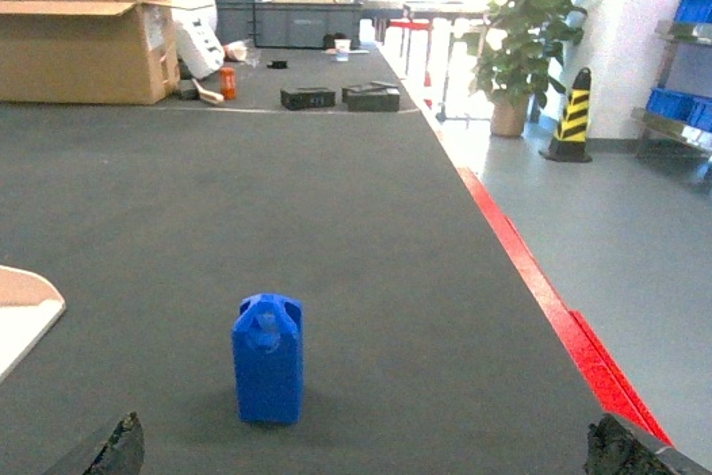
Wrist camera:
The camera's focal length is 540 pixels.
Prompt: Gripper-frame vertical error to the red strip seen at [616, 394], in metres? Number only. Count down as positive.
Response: 0.208

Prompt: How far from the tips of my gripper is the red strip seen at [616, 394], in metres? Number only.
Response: 0.412

